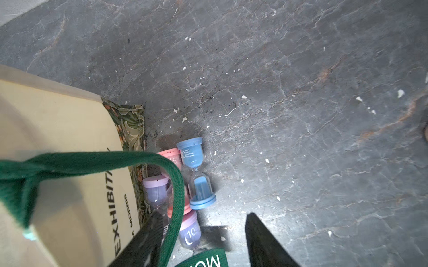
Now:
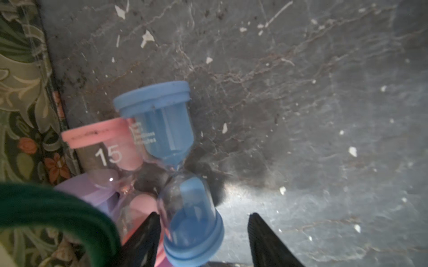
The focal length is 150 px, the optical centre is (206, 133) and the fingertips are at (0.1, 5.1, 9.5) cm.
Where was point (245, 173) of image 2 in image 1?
[225, 173]
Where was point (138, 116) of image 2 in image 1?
[183, 147]
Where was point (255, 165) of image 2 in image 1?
[229, 169]
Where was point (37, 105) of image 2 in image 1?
[134, 145]
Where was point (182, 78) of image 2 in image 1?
[197, 133]
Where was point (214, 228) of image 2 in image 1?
[211, 194]
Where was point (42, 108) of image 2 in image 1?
[136, 147]
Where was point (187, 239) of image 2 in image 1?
[200, 196]
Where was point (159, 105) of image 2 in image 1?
[191, 145]
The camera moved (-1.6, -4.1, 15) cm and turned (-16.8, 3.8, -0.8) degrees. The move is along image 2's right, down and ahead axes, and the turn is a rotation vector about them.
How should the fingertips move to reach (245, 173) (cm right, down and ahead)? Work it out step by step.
Match in image 1: (225, 173)
Lens distortion: small
Without the rotation = (225, 173) rotated by (16.8, -3.8, 0.8) degrees = (214, 128)
Parallax in y = 128 - 173 = -45 px
Pixels from centre = 128 - 133 = -5 px
Depth = (focal length * move down - pixels from centre * move ahead) / parallax = (150 * (-4.1) - (-5) * 15) / (-45) = (-615 - (-75)) / (-45) = -540 / (-45) = 12.0 cm
Right of the camera: about 3.1 cm
Down from the camera: about 2.9 cm
Offset = (right, down, depth) - fingertips = (3.1, 2.9, 12.0) - (0.1, 5.1, 9.5) = (3.0, -2.2, 2.5) cm
If I closed now, would that point be between the fingertips? no
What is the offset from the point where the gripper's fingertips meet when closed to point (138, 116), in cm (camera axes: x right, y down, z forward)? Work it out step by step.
Match in image 1: (183, 147)
Lens distortion: small
Without the rotation = (183, 147) rotated by (16.8, -3.8, 0.8) degrees = (172, 102)
Parallax in x = 172 - 138 = 34 px
Pixels from centre = 172 - 206 = -34 px
Depth = (focal length * move right - pixels from centre * move ahead) / parallax = (150 * (-1.6) - (-34) * 15) / 34 = (-240 - (-510)) / 34 = 270 / 34 = 7.9 cm
Right of the camera = (x - centre x) * depth / focal length = (138 - 206) * 7.9 / 150 = -3.6 cm
Down from the camera = (y - centre y) * depth / focal length = (116 - 133) * 7.9 / 150 = -0.9 cm
Offset = (right, down, depth) - fingertips = (-3.6, -0.9, 7.9) - (0.1, 5.1, 9.5) = (-3.7, -6.0, -1.6) cm
If I closed now, would that point be between the fingertips? no
